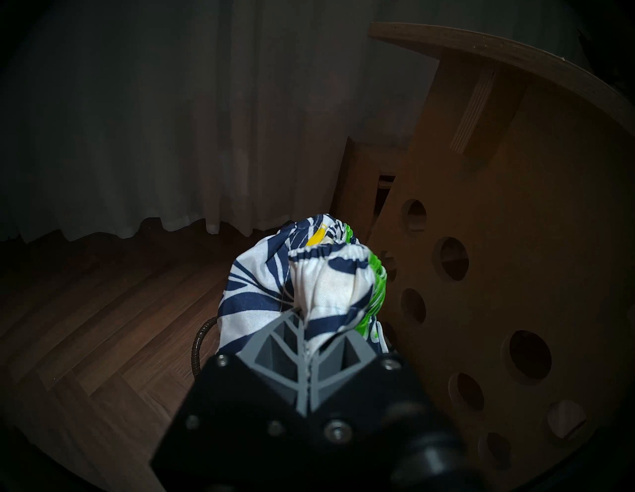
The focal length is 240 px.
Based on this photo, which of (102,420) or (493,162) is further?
(102,420)

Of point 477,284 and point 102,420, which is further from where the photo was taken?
point 102,420

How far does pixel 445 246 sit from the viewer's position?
1.022 ft

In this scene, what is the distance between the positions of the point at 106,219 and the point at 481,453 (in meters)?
1.26

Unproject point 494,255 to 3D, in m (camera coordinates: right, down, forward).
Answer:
(0.186, 0.011, 0.230)

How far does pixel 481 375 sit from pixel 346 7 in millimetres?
981

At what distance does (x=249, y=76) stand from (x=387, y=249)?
67.5 cm

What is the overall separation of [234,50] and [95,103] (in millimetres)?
469

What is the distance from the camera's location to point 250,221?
1.01 metres

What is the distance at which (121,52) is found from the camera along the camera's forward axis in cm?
53.4

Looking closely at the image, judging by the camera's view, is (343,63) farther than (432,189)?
Yes

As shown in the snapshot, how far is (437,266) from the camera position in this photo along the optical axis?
0.31 m

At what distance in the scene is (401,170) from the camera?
1.178 ft

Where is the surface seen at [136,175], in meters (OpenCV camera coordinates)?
(-0.664, -0.260, 0.826)

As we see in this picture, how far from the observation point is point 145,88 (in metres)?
0.63

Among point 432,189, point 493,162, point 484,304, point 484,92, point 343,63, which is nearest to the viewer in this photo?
point 484,92

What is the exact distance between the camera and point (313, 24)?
0.66 meters

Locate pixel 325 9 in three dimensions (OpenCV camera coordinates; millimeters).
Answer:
(37, -731, 631)

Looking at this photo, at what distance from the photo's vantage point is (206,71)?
2.119 feet

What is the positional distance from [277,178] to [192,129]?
0.35 metres

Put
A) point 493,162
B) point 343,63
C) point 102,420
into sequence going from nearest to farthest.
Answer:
point 493,162
point 102,420
point 343,63

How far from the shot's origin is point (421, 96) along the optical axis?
0.93 meters

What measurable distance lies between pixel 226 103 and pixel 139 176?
436 mm
